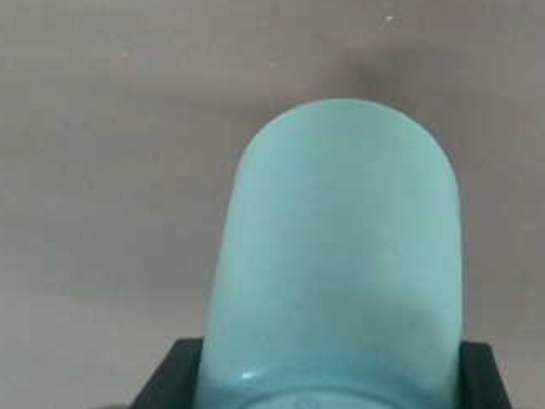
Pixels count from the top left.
### Pixel column 93, row 348 is how far from pixel column 487, row 246? Use cm.
Close to 24.7 cm.

### Report the depth value at pixel column 492, row 205. Use cm.
That's 31.2 cm.

### What is the distance between the camera and pixel column 216, row 30? Use cm.
Maybe 29.2 cm.

### For pixel column 93, row 348 and pixel column 138, row 55, whose distance to the camera is larger?
Pixel column 93, row 348 is the farther one.

